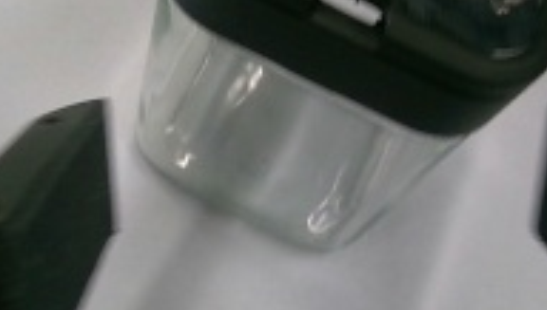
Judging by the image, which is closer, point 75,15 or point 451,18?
point 451,18

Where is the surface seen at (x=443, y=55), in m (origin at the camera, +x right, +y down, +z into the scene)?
(0.028, -0.016, 0.102)

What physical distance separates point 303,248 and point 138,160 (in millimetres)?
52

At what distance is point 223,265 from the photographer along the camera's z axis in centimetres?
16.3

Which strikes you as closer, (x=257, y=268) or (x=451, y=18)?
(x=451, y=18)

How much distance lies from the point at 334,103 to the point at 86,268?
0.173 feet

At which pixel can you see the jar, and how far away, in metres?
(289, 143), 0.131 metres

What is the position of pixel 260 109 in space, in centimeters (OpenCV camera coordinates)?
(-0.3, -0.9, 12.5)

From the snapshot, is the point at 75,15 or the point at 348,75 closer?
the point at 348,75

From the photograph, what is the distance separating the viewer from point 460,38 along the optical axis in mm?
103

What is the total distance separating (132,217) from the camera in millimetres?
162

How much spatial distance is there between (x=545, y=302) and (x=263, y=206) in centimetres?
9.3

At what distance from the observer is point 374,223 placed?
0.169 meters

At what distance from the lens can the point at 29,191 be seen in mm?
73

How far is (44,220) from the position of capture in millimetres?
74

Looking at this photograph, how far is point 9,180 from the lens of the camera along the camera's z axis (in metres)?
0.075

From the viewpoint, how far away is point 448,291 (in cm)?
17.8

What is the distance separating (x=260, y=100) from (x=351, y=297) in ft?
0.235
